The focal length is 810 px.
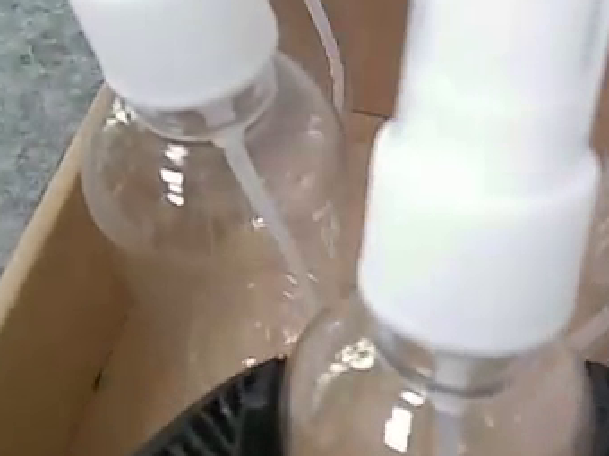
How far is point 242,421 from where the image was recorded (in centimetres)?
11.9

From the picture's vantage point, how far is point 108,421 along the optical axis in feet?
0.789

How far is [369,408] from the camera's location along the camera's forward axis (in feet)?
0.353

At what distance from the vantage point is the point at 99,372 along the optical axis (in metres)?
0.247

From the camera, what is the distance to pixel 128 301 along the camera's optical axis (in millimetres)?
257

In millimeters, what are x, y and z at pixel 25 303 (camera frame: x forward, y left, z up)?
(199, 65, -18)

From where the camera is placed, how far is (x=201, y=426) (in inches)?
4.68

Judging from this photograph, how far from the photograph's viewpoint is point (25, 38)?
0.333 meters

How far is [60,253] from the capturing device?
0.211 metres

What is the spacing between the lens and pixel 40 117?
1.022 ft

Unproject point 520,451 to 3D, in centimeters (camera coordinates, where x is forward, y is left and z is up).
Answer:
(10.9, -3.0, -3.1)
